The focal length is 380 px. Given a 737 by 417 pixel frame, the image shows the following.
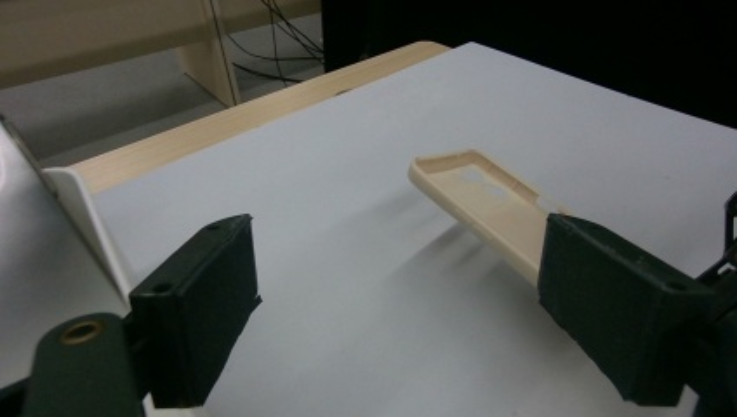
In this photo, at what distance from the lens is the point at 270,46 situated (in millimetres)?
2170

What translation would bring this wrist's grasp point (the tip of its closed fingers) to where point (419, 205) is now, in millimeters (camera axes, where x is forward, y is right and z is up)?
(225, 37, 10)

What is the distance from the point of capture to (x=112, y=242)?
0.604 ft

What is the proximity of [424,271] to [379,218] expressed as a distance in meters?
0.066

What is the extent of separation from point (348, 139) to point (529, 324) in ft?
0.836

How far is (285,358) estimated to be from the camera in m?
0.235

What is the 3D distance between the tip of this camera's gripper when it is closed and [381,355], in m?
0.150

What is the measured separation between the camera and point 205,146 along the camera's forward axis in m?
0.431

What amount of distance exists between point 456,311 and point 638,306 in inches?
7.81

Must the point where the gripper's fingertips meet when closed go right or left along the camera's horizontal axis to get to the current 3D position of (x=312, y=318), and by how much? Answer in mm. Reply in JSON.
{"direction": "left", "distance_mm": 48}

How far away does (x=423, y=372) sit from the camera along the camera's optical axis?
0.230 m

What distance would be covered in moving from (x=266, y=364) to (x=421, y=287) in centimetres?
11.6

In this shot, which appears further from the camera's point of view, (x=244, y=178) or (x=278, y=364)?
(x=244, y=178)

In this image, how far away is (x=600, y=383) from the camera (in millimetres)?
226

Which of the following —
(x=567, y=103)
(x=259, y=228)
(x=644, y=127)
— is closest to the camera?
(x=259, y=228)

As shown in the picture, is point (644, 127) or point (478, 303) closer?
point (478, 303)

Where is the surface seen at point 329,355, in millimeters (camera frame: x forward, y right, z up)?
(237, -24, -92)

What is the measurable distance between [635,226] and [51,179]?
423 mm

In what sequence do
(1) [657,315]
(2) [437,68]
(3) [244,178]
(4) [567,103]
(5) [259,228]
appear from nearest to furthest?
1. (1) [657,315]
2. (5) [259,228]
3. (3) [244,178]
4. (4) [567,103]
5. (2) [437,68]

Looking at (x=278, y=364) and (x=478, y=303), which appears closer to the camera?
(x=278, y=364)

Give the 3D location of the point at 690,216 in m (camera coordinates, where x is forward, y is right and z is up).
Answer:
(0.328, 0.284, -0.007)

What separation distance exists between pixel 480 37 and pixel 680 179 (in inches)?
37.32

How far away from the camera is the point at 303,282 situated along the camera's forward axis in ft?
0.909

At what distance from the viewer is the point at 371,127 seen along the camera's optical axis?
16.87 inches

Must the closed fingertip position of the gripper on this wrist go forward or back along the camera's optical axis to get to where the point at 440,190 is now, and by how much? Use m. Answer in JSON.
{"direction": "forward", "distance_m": 0.146}

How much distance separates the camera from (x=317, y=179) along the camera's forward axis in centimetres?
36.1

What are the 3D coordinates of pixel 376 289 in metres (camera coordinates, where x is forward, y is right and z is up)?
(0.274, 0.006, -0.058)
